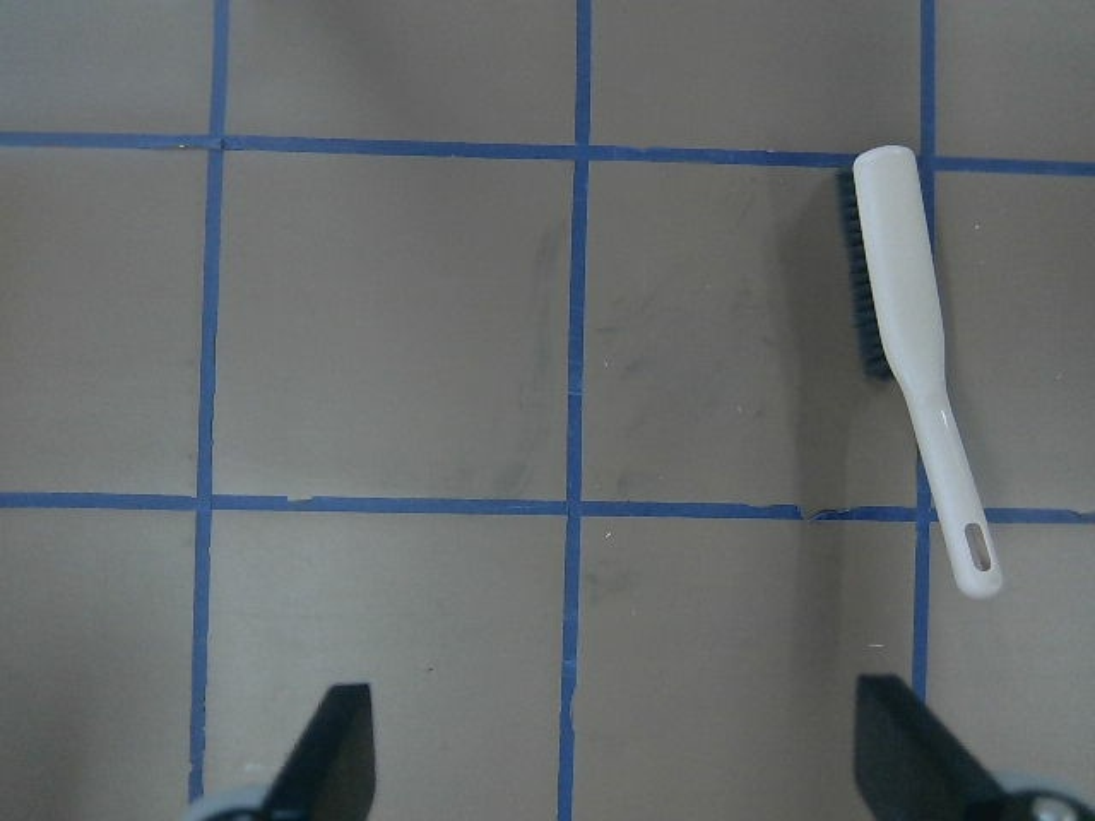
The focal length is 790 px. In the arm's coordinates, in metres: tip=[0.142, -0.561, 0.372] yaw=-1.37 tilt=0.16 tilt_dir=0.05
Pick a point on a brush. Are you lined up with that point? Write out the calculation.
Brush: at (907, 324)
Spot straight below the gripper: (559, 532)
Error right in the picture ≈ 0.215 m
Error up in the picture ≈ 0.128 m
Picture right, in the arm's axes = (cos(yaw), sin(yaw)) = (cos(-1.37), sin(-1.37)) = (0.199, -0.980)
Picture up, in the arm's axes = (-sin(yaw), cos(yaw)) = (0.980, 0.199)
Move = error right · picture right + error up · picture up = 0.215 · (0.199, -0.980) + 0.128 · (0.980, 0.199) = (0.168, -0.185) m
New position = tip + move = (0.142, -0.561) + (0.168, -0.185) = (0.310, -0.746) m
Distance to move = √(0.168² + (-0.185)²) = 0.250 m
Lined up (within 0.02 m)? 0.250 ≥ 0.02, so no
